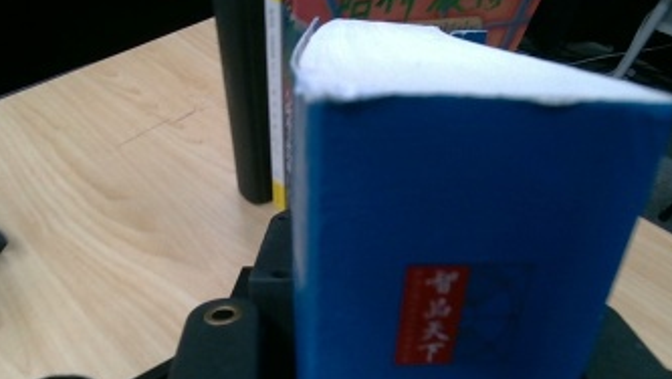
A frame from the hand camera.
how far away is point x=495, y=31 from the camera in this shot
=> I'd estimate 0.304 meters.
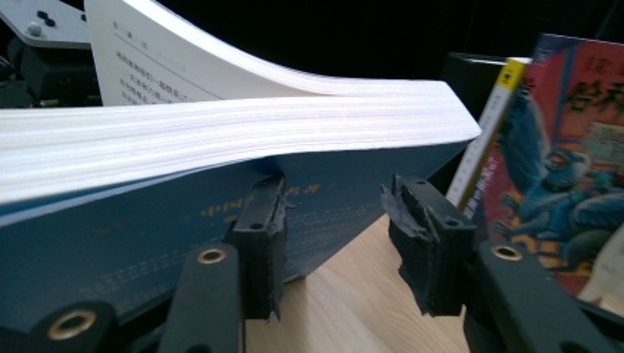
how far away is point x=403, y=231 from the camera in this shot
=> I'd estimate 0.087 meters.
